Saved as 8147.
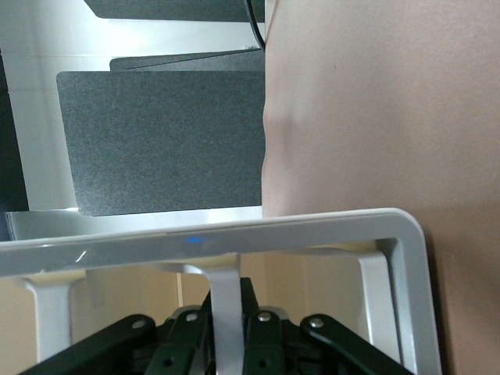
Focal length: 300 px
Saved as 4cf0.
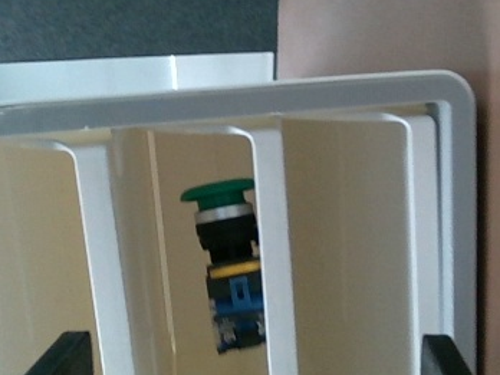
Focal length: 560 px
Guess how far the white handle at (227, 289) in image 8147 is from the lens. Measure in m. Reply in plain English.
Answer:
The z-distance from the camera to the white handle at (227, 289) in image 8147 is 0.122 m.
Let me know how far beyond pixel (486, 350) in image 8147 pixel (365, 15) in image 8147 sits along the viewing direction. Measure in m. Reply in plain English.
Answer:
The front-to-back separation from pixel (486, 350) in image 8147 back to pixel (365, 15) in image 8147 is 0.070 m.
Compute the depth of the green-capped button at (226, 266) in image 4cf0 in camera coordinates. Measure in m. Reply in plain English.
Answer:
The distance between the lens and the green-capped button at (226, 266) in image 4cf0 is 0.258 m.
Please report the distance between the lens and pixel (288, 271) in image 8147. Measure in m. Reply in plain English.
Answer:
The distance from the camera to pixel (288, 271) in image 8147 is 0.306 m.
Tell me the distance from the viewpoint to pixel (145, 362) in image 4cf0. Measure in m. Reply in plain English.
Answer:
The z-distance from the camera to pixel (145, 362) in image 4cf0 is 0.246 m.
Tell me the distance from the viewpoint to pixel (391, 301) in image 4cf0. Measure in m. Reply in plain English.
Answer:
The distance between the lens and pixel (391, 301) in image 4cf0 is 0.279 m.
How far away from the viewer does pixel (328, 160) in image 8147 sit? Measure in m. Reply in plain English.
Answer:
Pixel (328, 160) in image 8147 is at a depth of 0.250 m.
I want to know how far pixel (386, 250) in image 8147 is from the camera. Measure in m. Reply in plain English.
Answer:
The photo places pixel (386, 250) in image 8147 at a depth of 0.134 m.
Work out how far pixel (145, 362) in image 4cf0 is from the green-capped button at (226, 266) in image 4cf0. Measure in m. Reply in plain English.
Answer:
A string stretched from pixel (145, 362) in image 4cf0 to the green-capped button at (226, 266) in image 4cf0 would measure 0.053 m.
